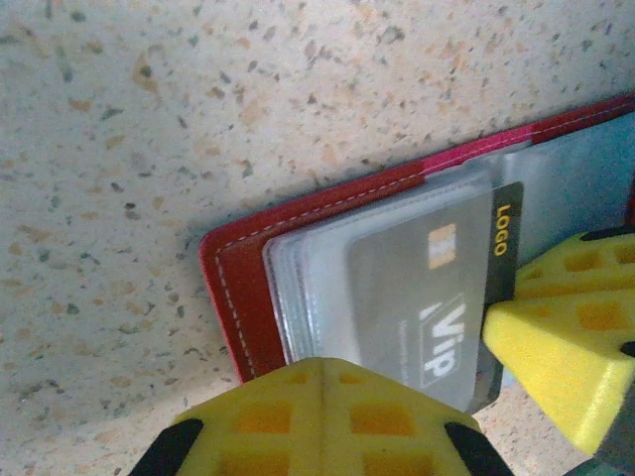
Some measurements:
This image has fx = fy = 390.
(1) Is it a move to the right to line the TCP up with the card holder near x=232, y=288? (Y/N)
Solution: N
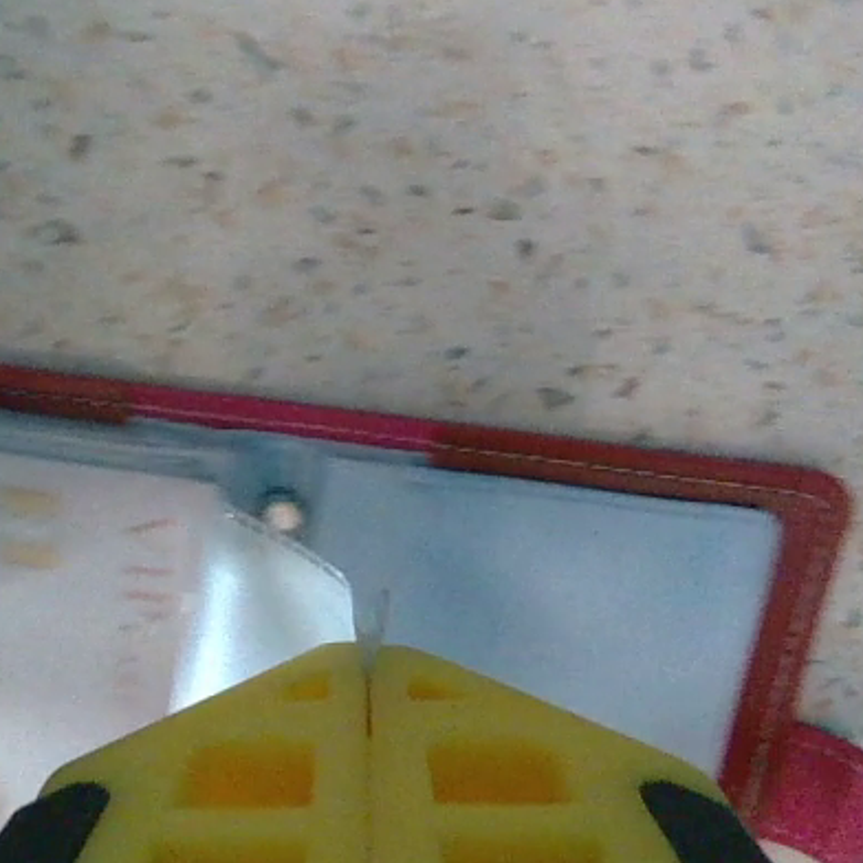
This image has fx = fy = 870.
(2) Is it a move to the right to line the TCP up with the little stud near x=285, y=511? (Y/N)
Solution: N
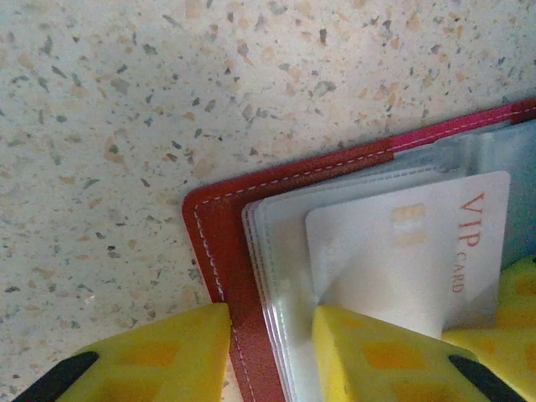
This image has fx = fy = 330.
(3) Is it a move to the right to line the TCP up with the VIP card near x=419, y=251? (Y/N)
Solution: Y
